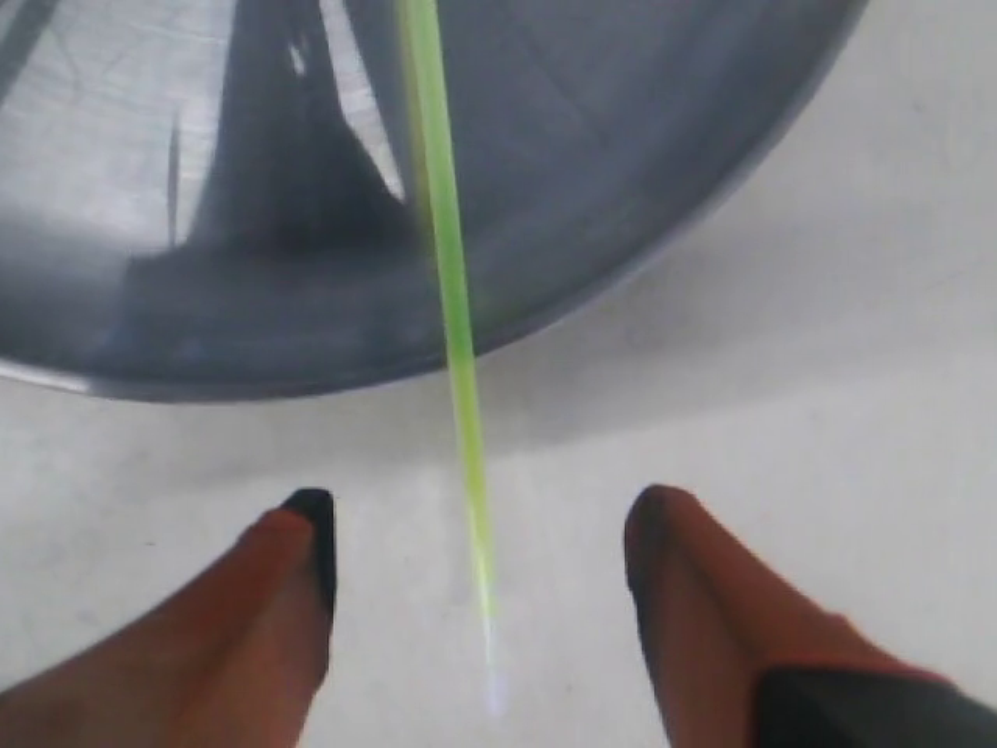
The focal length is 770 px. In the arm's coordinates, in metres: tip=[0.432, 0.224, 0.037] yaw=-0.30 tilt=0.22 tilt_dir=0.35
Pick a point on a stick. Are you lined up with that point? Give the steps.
Stick: pixel (444, 250)
Where the gripper would land: (446, 429)
Gap right in the image ≈ -0.002 m
Gap up in the image ≈ 0.041 m
Image right, in the arm's axes = (cos(yaw), sin(yaw)) = (cos(-0.30), sin(-0.30)) = (0.955, -0.296)
Image up, in the arm's axes = (-sin(yaw), cos(yaw)) = (0.296, 0.955)
Move = gap right · image right + gap up · image up = -0.002 · (0.955, -0.296) + 0.041 · (0.296, 0.955) = (0.010, 0.040) m
Goal = tip + move = (0.432, 0.224) + (0.010, 0.040) = (0.442, 0.264) m
Distance to move = √(0.010² + 0.040²) = 0.041 m
Lined up (within 0.02 m)? 0.041 ≥ 0.02, so no
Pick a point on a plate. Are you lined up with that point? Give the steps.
Plate: pixel (701, 156)
Where the gripper would land: (446, 429)
Gap right in the image ≈ 0.050 m
Gap up in the image ≈ 0.062 m
Image right, in the arm's axes = (cos(yaw), sin(yaw)) = (cos(-0.30), sin(-0.30)) = (0.955, -0.296)
Image up, in the arm's axes = (-sin(yaw), cos(yaw)) = (0.296, 0.955)
Move = gap right · image right + gap up · image up = 0.050 · (0.955, -0.296) + 0.062 · (0.296, 0.955) = (0.066, 0.044) m
Goal = tip + move = (0.432, 0.224) + (0.066, 0.044) = (0.498, 0.268) m
Distance to move = √(0.066² + 0.044²) = 0.079 m
Lined up (within 0.02 m)? 0.079 ≥ 0.02, so no
